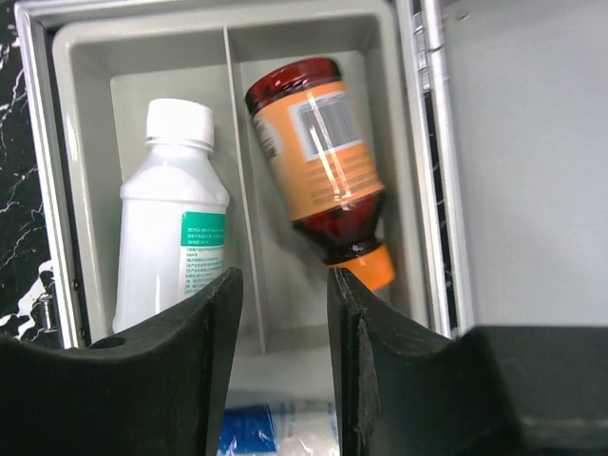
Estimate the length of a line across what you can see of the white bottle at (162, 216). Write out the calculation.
Physical size ≈ 4.1 cm
Endpoints: (123, 214), (224, 220)
Apparent size = √((224 - 123)² + (220 - 214)²) = 101 px
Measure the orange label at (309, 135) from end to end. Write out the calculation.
Physical size ≈ 4.7 cm
Endpoints: (294, 93), (336, 204)
Apparent size = √((336 - 294)² + (204 - 93)²) = 119 px
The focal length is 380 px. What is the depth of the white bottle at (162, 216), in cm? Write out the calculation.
Depth = focal length · physical size / apparent size = 380 · 4.1 / 101 = 15.4 cm
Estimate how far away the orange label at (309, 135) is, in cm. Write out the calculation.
Depth = focal length · physical size / apparent size = 380 · 4.7 / 119 = 15.0 cm
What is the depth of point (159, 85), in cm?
18.1
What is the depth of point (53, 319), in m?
0.267
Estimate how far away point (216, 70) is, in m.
0.180
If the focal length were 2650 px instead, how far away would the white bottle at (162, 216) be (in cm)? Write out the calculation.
Depth = focal length · physical size / apparent size = 2650 · 4.1 / 101 = 107.6 cm
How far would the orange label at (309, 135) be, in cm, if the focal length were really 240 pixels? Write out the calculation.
Depth = focal length · physical size / apparent size = 240 · 4.7 / 119 = 9.5 cm
